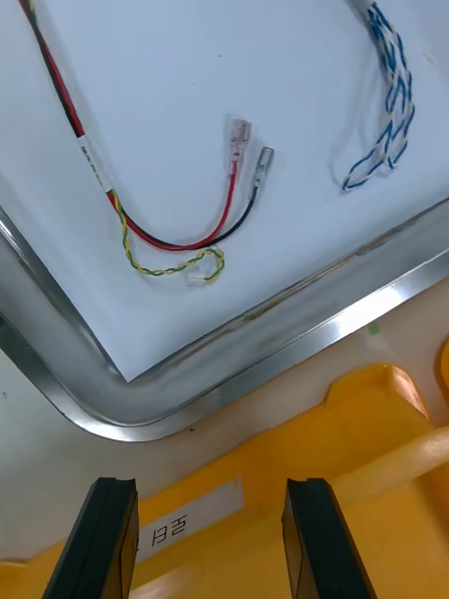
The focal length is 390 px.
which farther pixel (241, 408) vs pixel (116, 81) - Pixel (241, 408).
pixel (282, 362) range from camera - 168 millimeters.
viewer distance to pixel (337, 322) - 164 millimeters.
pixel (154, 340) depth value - 188 millimeters.
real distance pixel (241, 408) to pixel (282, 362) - 57 millimeters.
